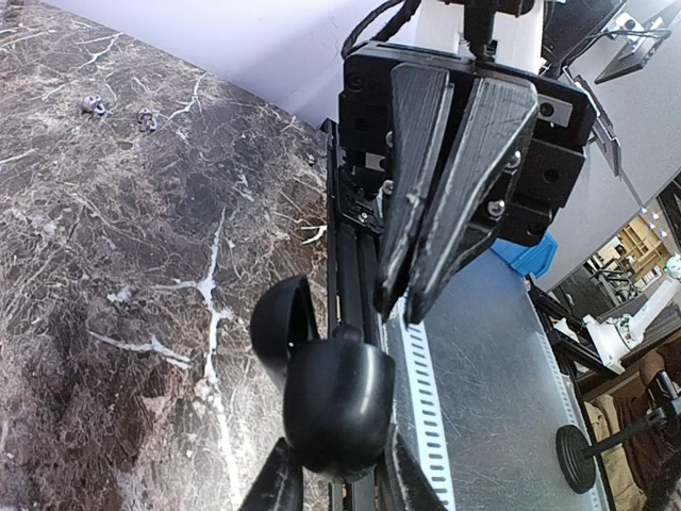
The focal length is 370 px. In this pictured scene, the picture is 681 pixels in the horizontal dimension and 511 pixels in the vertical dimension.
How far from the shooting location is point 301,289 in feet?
0.290

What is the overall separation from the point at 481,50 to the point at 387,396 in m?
0.115

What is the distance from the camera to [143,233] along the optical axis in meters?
0.266

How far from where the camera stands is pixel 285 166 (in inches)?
18.10

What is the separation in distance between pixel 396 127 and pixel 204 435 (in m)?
0.201

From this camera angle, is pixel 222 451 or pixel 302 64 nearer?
pixel 222 451

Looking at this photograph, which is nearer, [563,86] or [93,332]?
[563,86]

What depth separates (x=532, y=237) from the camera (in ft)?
0.453

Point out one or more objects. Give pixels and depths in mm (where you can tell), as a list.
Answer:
- perforated metal strip (426,394): 329 mm
- black pebble-shaped charging case (338,410): 65 mm
- small black bump (347,332)

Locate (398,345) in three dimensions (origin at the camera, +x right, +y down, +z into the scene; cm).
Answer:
(6.6, 8.8, 35.4)

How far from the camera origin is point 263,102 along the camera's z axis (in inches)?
21.91

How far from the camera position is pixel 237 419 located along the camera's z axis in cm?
21.7

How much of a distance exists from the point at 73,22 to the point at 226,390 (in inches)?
23.94

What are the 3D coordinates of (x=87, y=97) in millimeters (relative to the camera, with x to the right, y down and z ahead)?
(-261, -170, 304)

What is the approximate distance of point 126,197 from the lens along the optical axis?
0.277 meters

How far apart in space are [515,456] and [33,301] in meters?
0.475

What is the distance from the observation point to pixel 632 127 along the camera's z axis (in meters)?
0.835

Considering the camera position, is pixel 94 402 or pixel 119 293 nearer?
pixel 94 402
